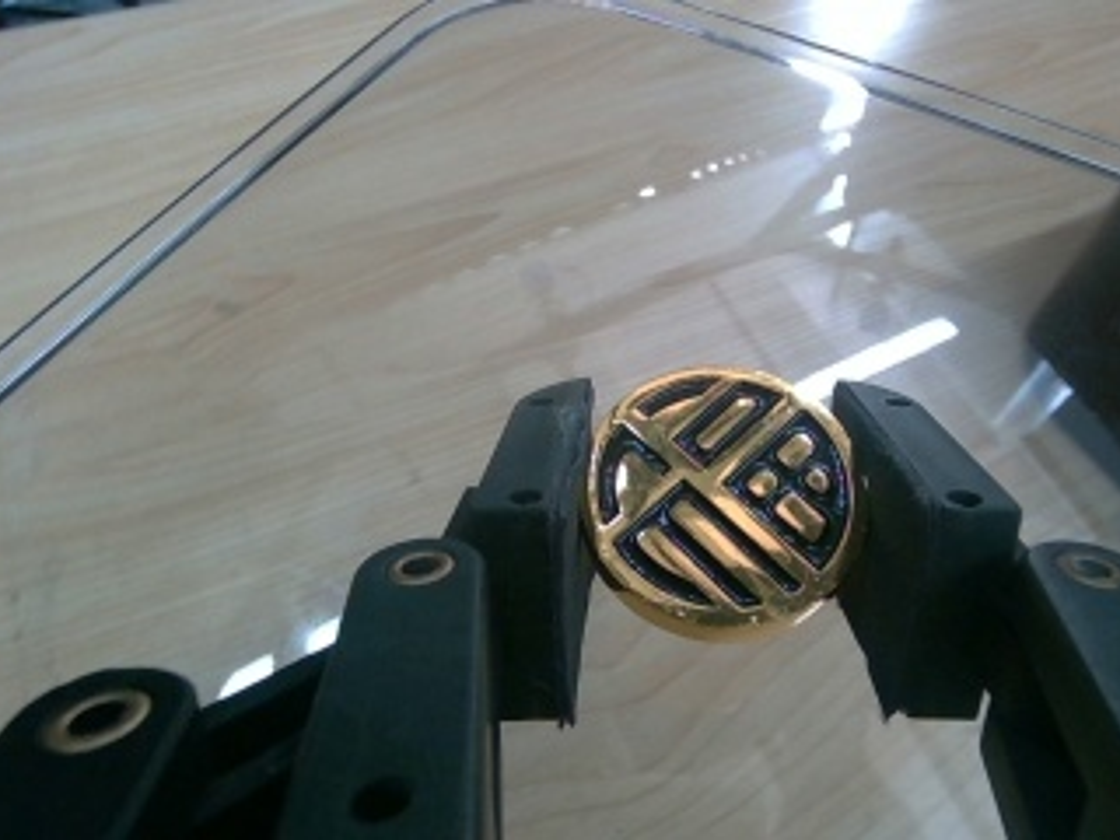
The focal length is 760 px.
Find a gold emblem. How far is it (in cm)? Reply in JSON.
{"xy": [719, 505], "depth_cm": 9.3}
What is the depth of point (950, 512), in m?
0.073
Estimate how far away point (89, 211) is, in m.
0.263
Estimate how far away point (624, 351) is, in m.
0.238
